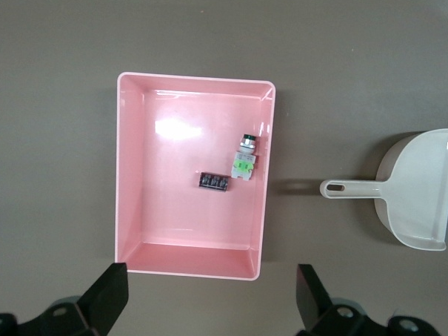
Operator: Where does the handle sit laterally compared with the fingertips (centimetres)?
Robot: My estimate is 21.4 cm to the right.
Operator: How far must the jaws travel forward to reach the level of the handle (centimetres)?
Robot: Something like 32.4 cm.
